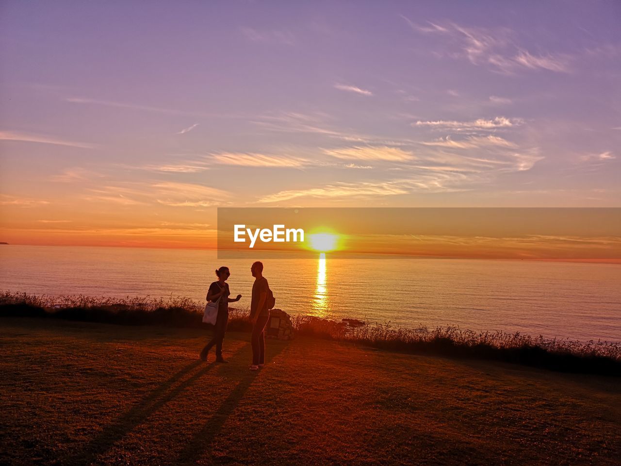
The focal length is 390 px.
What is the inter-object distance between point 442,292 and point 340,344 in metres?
63.8

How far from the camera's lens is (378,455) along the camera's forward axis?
6.15 meters

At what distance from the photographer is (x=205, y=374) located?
31.8ft

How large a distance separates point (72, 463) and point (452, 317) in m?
46.3

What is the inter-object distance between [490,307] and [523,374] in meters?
49.5

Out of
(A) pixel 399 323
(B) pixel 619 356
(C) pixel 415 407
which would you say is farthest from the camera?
(A) pixel 399 323

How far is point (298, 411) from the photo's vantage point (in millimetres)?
7598

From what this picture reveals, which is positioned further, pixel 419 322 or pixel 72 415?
pixel 419 322

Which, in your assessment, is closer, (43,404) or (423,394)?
(43,404)

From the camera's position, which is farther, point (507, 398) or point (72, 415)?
point (507, 398)

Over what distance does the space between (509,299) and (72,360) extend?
70632 millimetres

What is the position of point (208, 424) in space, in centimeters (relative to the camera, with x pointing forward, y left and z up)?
(680, 175, -330)

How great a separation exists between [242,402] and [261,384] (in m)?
1.27

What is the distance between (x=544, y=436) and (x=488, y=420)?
3.17ft

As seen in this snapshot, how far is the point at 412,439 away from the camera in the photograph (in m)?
6.75

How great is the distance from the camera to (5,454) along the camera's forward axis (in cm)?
557

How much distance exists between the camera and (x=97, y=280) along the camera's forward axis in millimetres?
77812

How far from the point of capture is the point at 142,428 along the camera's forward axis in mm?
6523

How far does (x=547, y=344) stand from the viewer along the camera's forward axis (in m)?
18.7

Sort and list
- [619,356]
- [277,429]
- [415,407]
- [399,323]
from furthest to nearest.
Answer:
[399,323] > [619,356] > [415,407] > [277,429]

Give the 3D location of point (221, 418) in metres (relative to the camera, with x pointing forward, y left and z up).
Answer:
(7.09, 1.59, -3.33)

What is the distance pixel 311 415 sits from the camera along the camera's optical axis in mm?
7441

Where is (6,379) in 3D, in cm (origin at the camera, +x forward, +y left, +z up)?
(858, 661, -319)
